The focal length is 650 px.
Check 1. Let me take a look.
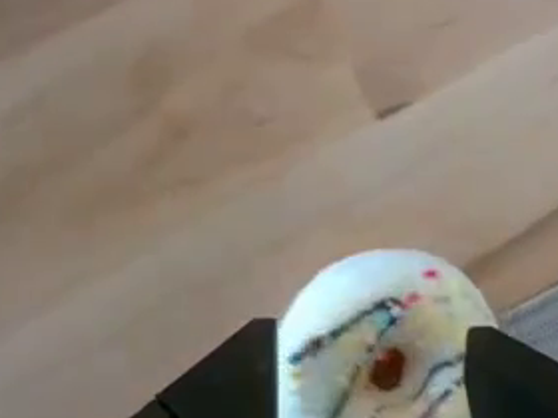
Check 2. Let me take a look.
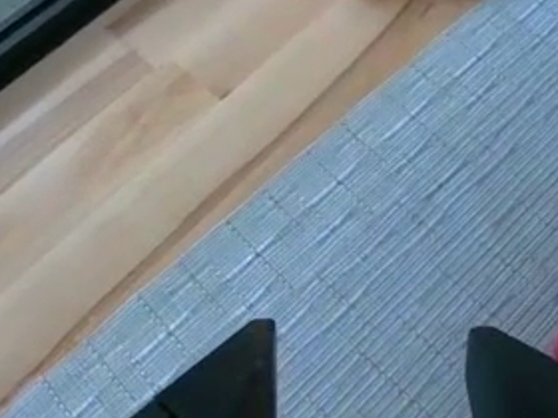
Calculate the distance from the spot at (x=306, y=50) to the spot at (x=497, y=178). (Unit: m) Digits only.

0.128

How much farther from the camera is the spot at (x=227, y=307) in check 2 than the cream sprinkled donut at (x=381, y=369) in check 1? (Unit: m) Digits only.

0.182

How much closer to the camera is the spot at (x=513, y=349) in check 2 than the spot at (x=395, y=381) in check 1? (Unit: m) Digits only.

0.029

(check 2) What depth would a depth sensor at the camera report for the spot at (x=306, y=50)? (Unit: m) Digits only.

0.366

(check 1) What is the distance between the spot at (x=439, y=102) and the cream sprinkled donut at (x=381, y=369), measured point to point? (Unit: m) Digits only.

0.060

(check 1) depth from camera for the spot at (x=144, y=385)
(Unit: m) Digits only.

0.139

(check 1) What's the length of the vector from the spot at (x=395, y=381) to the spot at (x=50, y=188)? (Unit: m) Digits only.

0.078

